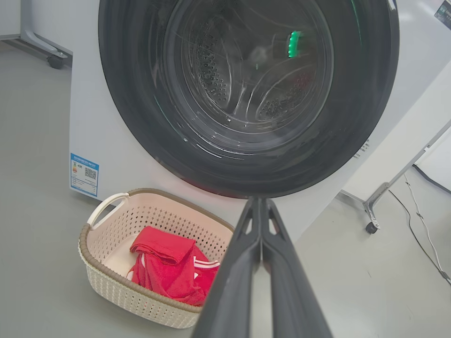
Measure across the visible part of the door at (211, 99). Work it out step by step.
Physical size ≈ 45.7 cm
Edges: (112, 99), (387, 99)
Size in pixels = 387 − 112 = 275 px
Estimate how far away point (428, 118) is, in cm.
98.3
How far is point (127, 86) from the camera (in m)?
0.385
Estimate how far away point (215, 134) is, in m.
0.458
